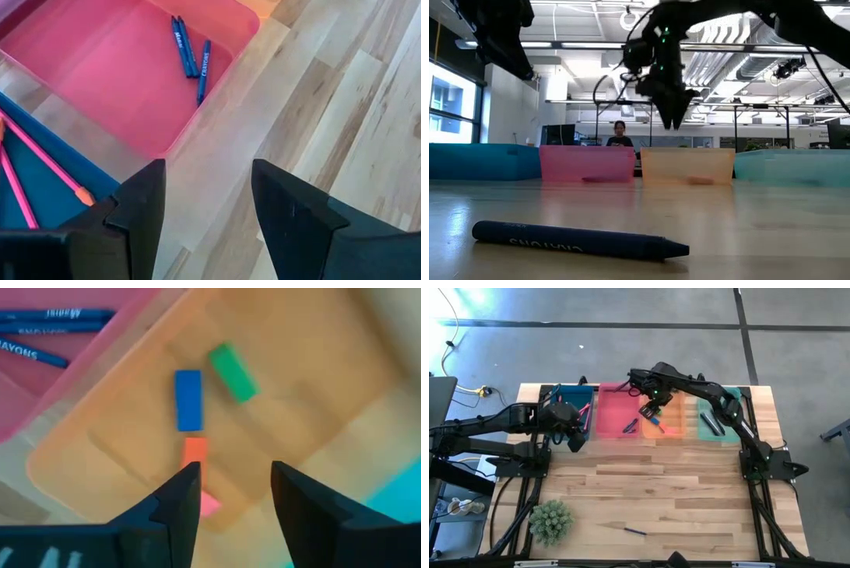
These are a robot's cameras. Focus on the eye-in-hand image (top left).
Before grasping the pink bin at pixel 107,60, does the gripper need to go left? yep
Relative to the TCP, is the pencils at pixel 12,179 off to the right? nope
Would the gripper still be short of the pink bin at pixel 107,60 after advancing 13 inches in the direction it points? nope
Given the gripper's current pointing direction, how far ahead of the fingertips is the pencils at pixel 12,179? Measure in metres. 0.14 metres
